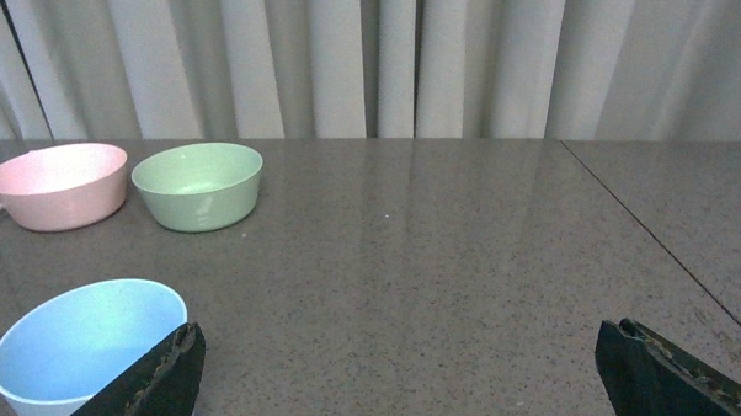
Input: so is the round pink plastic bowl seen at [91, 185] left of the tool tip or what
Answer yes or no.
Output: Yes
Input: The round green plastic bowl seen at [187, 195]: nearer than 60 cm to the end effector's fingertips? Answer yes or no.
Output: Yes
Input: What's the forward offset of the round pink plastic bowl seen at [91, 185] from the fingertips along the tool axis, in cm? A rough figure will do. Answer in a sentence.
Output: The round pink plastic bowl seen at [91, 185] lies ahead of the gripper tips, along the gripper axis, by 30 cm.
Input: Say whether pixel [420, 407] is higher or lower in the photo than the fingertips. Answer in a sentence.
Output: Pixel [420, 407] is lower in the photo.
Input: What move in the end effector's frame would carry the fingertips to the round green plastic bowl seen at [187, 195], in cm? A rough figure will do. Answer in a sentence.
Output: Move the gripper 14 cm left, 11 cm down and 28 cm forward.
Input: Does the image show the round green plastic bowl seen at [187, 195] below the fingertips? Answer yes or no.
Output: No.
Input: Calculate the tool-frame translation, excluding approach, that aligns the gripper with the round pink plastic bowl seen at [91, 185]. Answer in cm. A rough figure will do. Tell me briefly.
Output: Move the gripper 23 cm left and 11 cm down.
